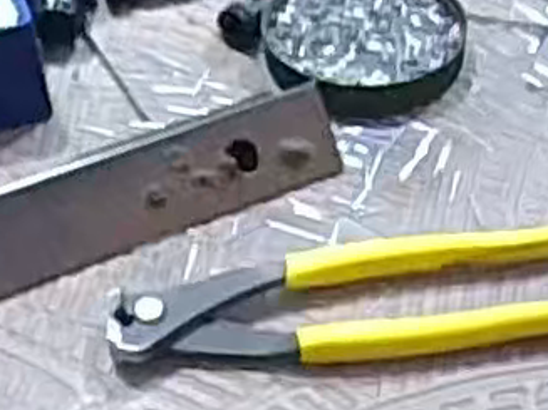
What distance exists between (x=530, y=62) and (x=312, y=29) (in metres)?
0.10

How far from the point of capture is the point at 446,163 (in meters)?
0.46

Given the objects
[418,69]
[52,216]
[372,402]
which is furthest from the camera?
[418,69]

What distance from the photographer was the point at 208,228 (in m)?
0.44

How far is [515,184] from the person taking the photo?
450 mm

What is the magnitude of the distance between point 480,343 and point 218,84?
0.17 metres

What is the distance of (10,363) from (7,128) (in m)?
0.12

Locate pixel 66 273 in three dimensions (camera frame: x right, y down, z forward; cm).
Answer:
(-7.5, 2.5, 42.8)

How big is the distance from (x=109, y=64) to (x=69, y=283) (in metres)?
0.13

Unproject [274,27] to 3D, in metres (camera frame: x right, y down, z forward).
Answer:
(0.000, -0.076, 0.507)

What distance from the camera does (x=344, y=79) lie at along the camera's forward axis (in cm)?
49.2

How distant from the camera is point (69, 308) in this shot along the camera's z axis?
41.5 cm

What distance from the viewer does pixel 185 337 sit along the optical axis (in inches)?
15.50

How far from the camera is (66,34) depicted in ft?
1.72

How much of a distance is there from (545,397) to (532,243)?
0.206 feet

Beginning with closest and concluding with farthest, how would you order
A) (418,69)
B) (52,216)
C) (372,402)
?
(372,402) → (52,216) → (418,69)

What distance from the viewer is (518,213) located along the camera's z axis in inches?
17.31

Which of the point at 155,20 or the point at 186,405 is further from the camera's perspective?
the point at 155,20

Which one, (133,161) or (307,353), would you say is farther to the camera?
(133,161)

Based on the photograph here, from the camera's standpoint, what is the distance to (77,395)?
1.272 ft

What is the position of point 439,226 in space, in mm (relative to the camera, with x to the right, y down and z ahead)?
(63, 8, 438)

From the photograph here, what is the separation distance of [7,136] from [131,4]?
3.69 inches

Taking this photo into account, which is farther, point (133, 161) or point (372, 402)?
point (133, 161)
